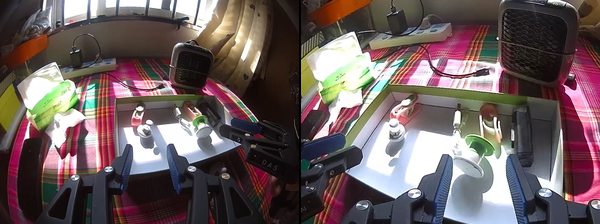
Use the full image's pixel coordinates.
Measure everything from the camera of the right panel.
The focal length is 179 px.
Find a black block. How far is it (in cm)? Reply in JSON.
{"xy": [520, 132], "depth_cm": 18.0}
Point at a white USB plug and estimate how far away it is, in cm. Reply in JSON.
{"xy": [458, 119], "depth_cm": 21.3}
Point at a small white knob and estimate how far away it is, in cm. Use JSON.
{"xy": [396, 130], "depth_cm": 20.6}
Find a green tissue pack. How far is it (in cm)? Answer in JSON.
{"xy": [342, 70], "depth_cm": 30.2}
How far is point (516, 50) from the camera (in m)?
0.246
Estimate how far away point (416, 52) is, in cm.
39.5
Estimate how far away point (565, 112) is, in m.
0.228
